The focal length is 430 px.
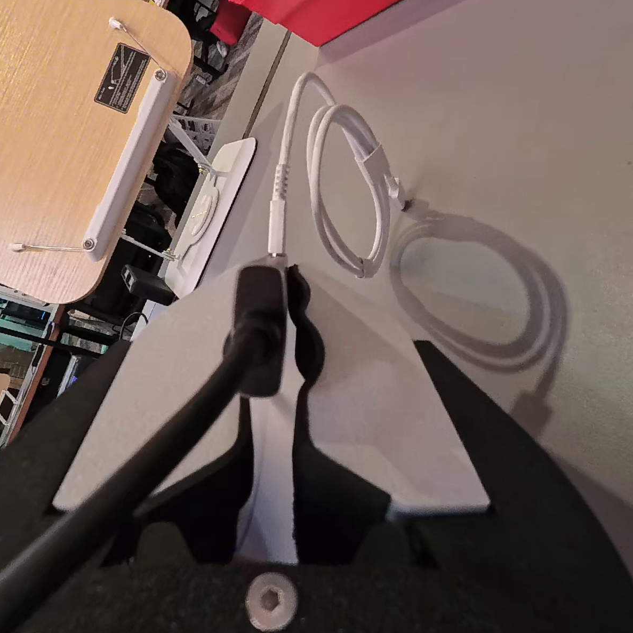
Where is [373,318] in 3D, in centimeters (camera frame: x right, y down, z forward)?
(1.3, 0.0, 10.3)

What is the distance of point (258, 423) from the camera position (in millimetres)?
312

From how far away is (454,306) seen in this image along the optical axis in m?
0.212

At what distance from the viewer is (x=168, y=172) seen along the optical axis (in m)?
2.146

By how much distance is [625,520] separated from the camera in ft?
0.454

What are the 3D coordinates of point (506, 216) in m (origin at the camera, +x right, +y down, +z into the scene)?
(0.086, -0.047, 0.205)

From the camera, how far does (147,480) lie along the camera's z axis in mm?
62

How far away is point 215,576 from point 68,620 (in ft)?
0.053

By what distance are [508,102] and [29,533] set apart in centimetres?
25.8

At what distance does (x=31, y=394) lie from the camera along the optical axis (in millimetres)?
2074

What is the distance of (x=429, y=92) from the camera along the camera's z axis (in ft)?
0.924

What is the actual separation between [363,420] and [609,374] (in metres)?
0.117

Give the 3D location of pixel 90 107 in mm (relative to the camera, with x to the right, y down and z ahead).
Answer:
(-245, -227, 437)

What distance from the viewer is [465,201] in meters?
0.227

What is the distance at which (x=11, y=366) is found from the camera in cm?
449.0

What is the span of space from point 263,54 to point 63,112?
1.065 ft
